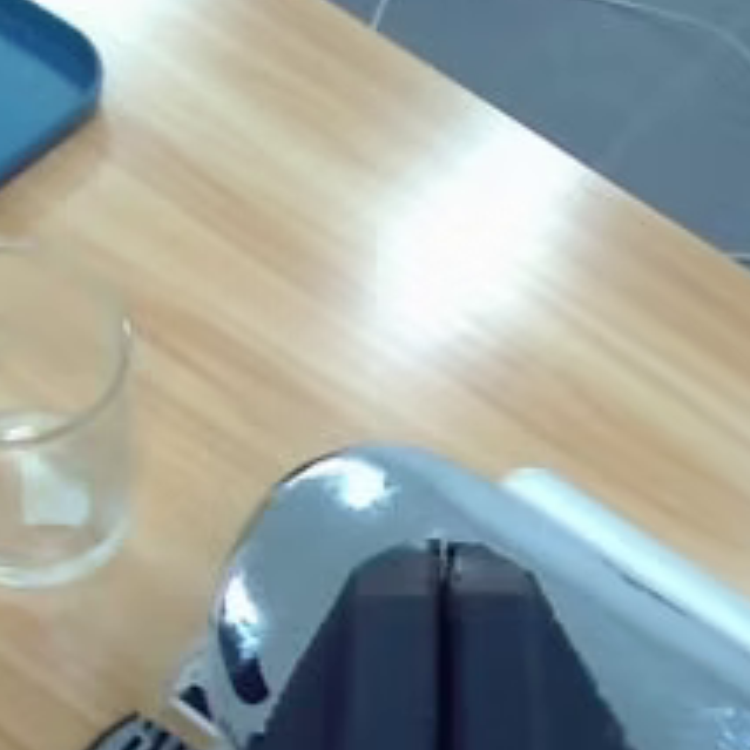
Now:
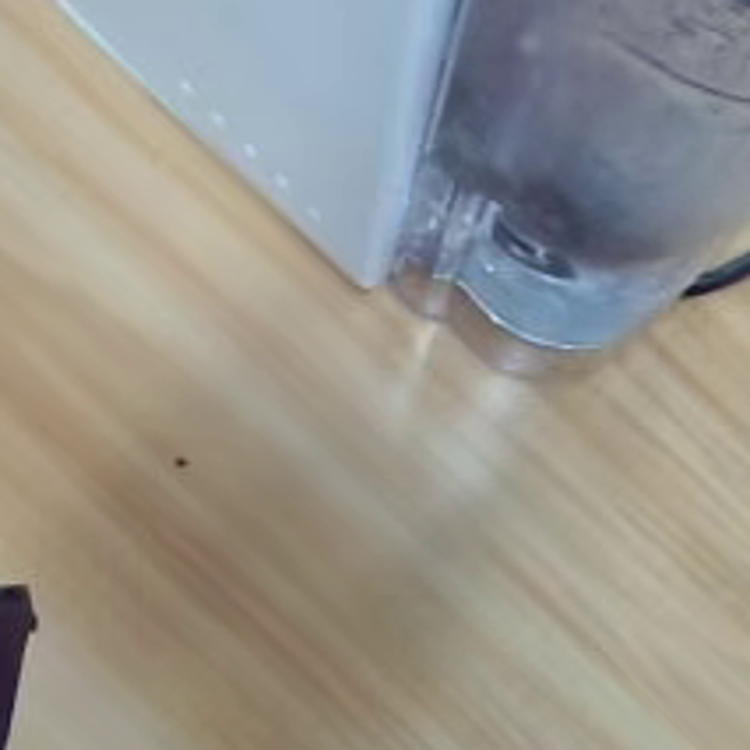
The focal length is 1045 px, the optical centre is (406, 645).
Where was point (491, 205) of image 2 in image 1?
out of view
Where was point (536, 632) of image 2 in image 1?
out of view
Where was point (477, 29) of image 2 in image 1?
out of view
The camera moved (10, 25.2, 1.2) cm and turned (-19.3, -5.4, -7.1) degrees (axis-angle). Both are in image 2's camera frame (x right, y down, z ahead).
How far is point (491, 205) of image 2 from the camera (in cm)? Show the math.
In image 1: out of view, so can't triangulate
Estimated depth: about 24.1 cm
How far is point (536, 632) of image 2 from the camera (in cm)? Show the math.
In image 1: out of view, so can't triangulate
Estimated depth: about 30.6 cm
